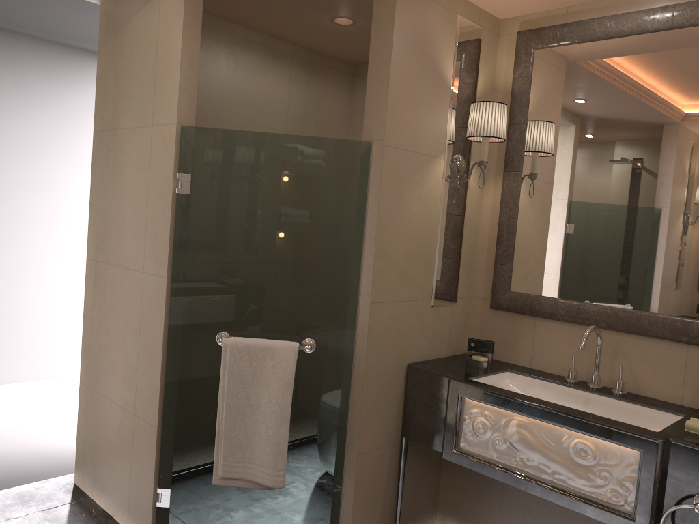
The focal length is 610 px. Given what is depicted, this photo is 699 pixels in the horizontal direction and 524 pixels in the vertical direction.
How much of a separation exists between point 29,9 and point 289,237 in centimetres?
277

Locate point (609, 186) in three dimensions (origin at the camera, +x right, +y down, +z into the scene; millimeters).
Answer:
(1094, -318, 2550)

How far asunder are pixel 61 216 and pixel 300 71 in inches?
95.4

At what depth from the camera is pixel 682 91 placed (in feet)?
7.74

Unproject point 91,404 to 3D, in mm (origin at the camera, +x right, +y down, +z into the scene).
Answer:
(-1271, 702, 2986)

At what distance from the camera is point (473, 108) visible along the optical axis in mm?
2658

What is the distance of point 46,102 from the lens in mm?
4654

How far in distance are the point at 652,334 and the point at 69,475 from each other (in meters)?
2.92

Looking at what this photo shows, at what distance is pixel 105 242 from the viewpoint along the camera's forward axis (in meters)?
2.90

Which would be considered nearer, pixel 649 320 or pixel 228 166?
pixel 649 320

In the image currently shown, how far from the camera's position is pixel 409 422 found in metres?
2.67

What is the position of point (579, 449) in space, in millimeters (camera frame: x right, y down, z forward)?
(807, 656, 2120)

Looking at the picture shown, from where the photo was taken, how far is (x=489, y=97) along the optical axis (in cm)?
294

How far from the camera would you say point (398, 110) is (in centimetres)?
247

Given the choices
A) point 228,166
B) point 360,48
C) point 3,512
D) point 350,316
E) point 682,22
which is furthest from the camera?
point 228,166

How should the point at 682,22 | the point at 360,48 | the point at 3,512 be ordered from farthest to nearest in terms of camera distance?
the point at 360,48, the point at 3,512, the point at 682,22

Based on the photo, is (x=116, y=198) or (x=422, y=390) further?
(x=116, y=198)

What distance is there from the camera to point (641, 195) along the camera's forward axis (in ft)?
8.07

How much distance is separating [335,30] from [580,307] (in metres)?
1.95

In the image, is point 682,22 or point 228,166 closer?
point 682,22

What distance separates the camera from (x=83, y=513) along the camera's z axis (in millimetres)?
2827

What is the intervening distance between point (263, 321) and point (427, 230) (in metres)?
3.21

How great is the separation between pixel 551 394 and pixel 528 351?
11.0 inches
